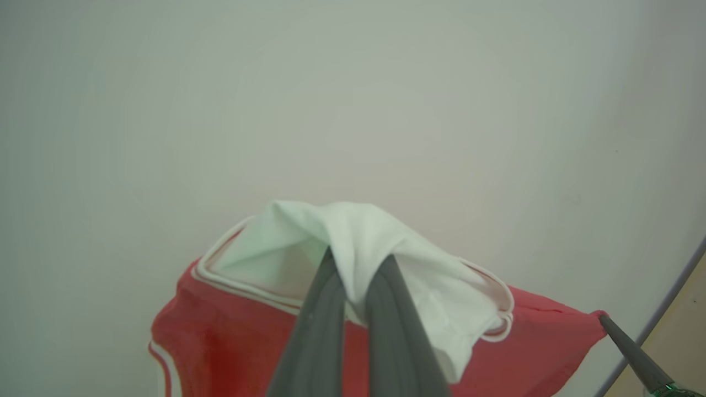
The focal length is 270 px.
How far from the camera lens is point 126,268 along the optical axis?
0.24m

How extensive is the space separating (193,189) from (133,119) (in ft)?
0.28

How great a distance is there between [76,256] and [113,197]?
5.9 centimetres

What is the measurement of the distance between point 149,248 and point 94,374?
15.3 centimetres

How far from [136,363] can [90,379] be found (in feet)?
0.15

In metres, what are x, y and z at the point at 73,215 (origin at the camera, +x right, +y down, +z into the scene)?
(-0.256, 0.004, 0.229)

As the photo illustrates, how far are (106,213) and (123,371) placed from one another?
176mm

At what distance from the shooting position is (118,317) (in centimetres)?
25.4

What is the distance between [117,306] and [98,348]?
5.3 cm

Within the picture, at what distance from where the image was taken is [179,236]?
10.43 inches

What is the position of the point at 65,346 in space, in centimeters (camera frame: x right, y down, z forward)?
(-28.1, 13.2, 24.0)

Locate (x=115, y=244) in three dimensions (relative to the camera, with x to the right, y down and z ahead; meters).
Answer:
(-0.221, 0.031, 0.237)

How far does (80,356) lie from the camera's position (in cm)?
24.8

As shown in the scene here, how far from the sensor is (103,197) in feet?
0.79

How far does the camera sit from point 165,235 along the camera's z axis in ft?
0.85

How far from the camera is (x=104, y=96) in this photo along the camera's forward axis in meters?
0.24

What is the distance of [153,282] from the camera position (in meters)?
0.26

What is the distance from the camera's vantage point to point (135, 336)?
0.872 ft
